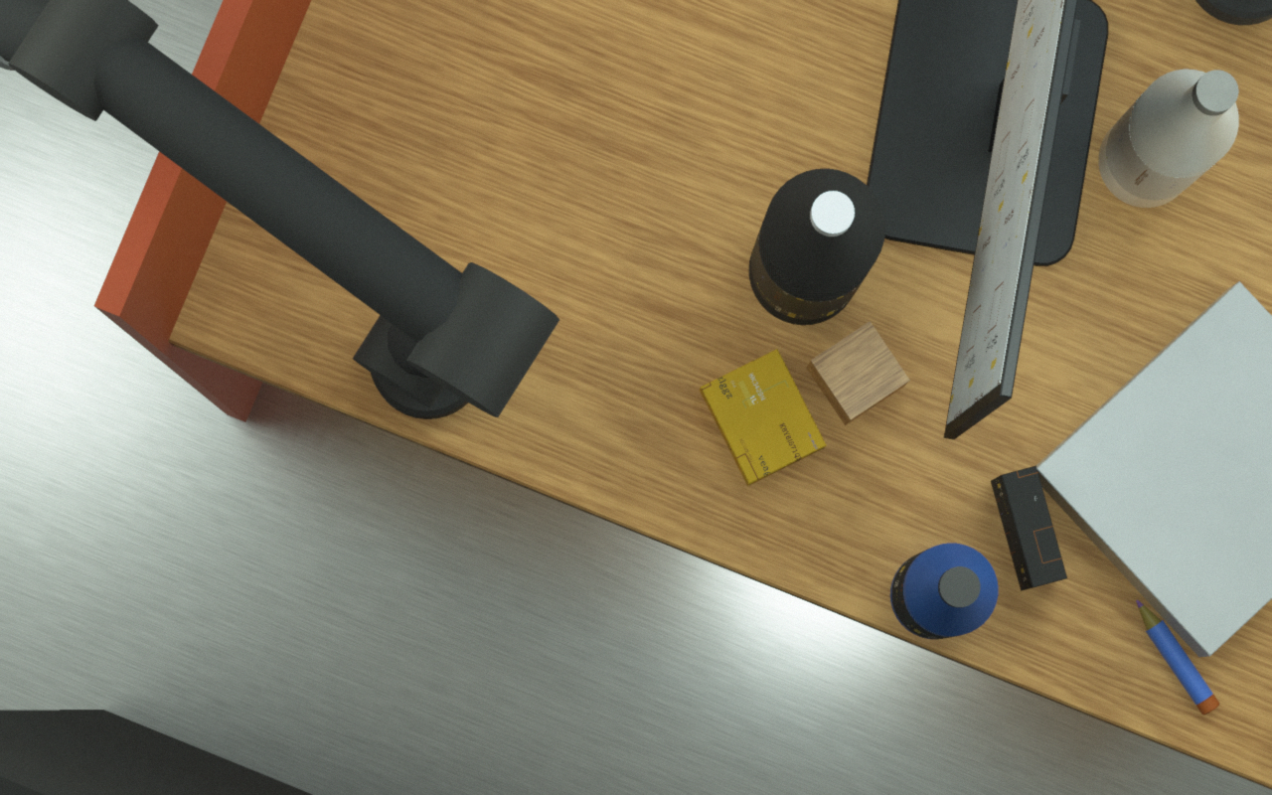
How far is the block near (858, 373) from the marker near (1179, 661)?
1.1ft

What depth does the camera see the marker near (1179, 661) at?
8.5ft

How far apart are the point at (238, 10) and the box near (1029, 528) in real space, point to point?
2.4ft

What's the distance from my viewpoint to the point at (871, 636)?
10.6ft

